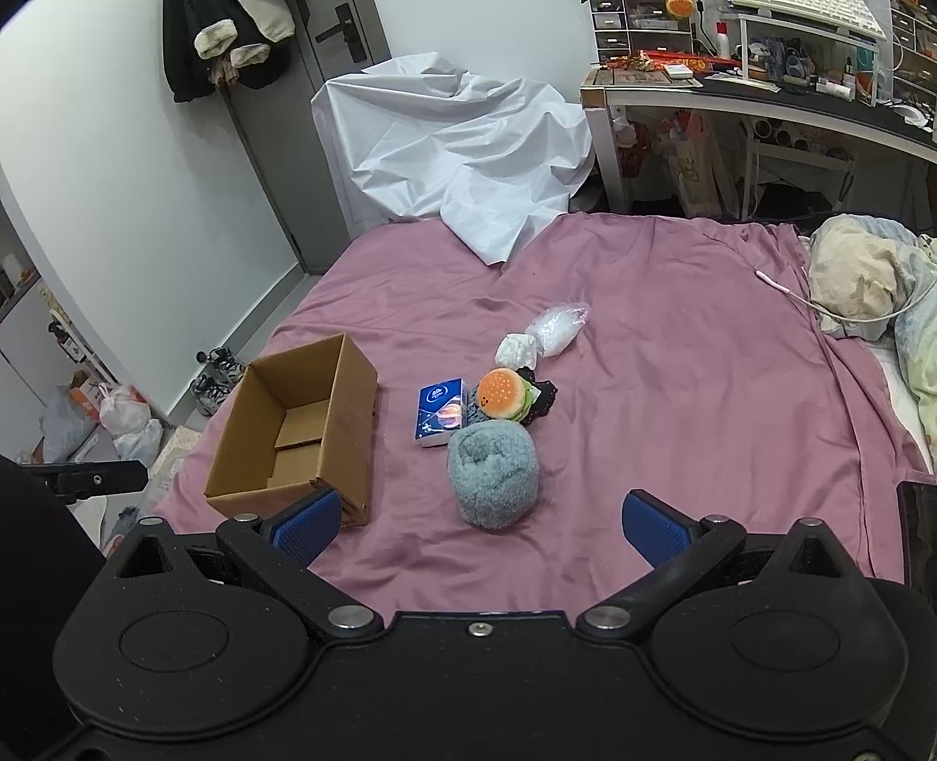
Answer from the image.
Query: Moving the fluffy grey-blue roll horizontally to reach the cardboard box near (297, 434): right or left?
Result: left
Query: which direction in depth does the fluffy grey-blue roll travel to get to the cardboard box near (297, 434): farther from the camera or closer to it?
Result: farther
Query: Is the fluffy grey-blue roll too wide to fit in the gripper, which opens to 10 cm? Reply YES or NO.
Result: NO
